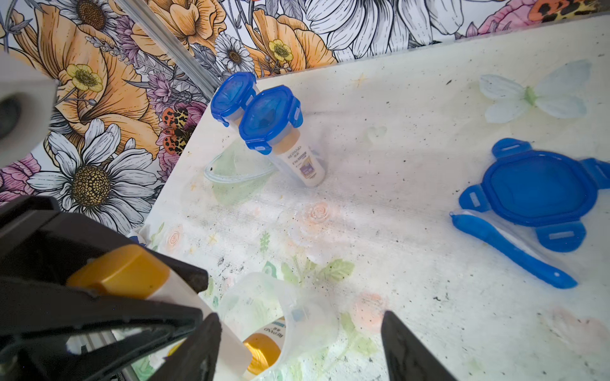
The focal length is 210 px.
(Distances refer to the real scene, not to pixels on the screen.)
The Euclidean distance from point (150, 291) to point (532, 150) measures 38.6 cm.
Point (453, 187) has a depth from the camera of 27.8 cm.
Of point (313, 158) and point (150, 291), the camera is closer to point (150, 291).
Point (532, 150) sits 24.9 cm from the camera.
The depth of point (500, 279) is 22.5 cm.
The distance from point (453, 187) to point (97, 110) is 82.7 cm.
